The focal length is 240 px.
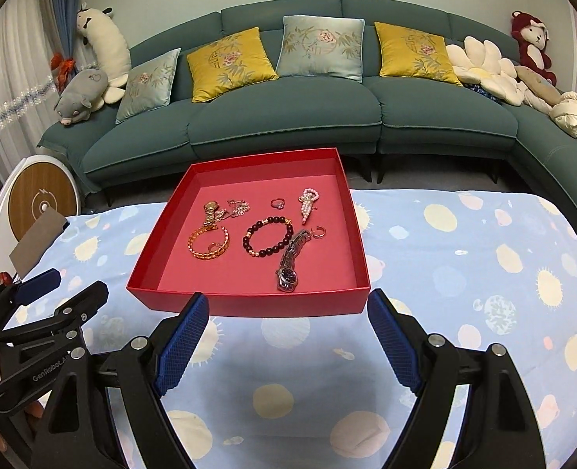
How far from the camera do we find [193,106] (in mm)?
904

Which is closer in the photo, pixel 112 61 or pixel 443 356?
pixel 443 356

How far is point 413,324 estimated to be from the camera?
0.269 feet

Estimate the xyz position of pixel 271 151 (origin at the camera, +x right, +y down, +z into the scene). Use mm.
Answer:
(-60, -293, 814)

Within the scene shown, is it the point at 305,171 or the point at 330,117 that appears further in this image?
the point at 330,117

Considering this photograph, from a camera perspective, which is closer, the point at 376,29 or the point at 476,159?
the point at 376,29

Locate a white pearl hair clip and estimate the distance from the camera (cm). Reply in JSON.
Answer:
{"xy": [309, 204], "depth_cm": 31.3}

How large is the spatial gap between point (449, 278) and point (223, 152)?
2.652 feet

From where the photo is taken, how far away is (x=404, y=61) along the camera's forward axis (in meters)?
0.81

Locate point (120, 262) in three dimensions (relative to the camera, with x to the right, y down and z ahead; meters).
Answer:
(-0.253, 0.044, 0.299)

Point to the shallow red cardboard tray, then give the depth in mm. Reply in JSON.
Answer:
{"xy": [255, 305], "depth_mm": 205}

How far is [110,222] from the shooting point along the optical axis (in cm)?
36.6

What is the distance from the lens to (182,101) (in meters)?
1.02

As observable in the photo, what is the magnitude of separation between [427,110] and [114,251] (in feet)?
3.16

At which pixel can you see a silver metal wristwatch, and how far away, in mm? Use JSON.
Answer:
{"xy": [291, 260], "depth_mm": 265}

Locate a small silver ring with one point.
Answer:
(277, 204)

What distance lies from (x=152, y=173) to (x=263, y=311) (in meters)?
0.99

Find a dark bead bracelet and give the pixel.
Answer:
(269, 237)

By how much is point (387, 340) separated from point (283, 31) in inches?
54.55

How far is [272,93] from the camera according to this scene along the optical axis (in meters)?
0.81

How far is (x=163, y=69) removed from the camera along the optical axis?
0.95 meters

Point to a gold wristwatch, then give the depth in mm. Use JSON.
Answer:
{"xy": [211, 212], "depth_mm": 335}

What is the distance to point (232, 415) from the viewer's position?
0.525 ft
